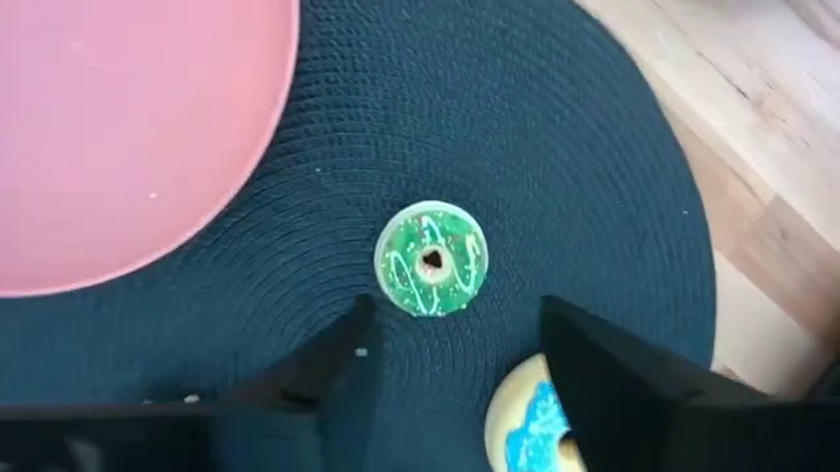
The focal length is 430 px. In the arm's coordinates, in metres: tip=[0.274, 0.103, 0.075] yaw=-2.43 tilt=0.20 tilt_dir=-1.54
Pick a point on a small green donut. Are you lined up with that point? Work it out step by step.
Small green donut: pixel (431, 262)
Spot straight below the gripper: (422, 248)
Offset right in the picture ≈ 0.003 m
Offset up in the picture ≈ -0.007 m
Picture right, in the arm's axes = (cos(yaw), sin(yaw)) = (cos(-2.43), sin(-2.43)) = (-0.757, -0.653)
Picture up, in the arm's axes = (-sin(yaw), cos(yaw)) = (0.653, -0.757)
Move = offset right * picture right + offset up * picture up = 0.003 * (-0.757, -0.653) + (-0.007) * (0.653, -0.757) = (-0.007, 0.003) m
Target = tip + move = (0.274, 0.103) + (-0.007, 0.003) = (0.267, 0.106) m
Distance to move = sqrt((-0.007)^2 + 0.003^2) = 0.008 m
Lined up (within 0.02 m)? 0.008 < 0.02, so yes
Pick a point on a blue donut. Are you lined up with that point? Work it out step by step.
Blue donut: pixel (533, 422)
Spot straight below the gripper: (422, 248)
Offset right in the picture ≈ 0.048 m
Offset up in the picture ≈ -0.079 m
Picture right, in the arm's axes = (cos(yaw), sin(yaw)) = (cos(-2.43), sin(-2.43)) = (-0.757, -0.653)
Picture up, in the arm's axes = (-sin(yaw), cos(yaw)) = (0.653, -0.757)
Move = offset right * picture right + offset up * picture up = 0.048 * (-0.757, -0.653) + (-0.079) * (0.653, -0.757) = (-0.088, 0.028) m
Target = tip + move = (0.274, 0.103) + (-0.088, 0.028) = (0.186, 0.131) m
Distance to move = sqrt((-0.088)^2 + 0.028^2) = 0.092 m
Lined up (within 0.02 m)? 0.092 >= 0.02, so no
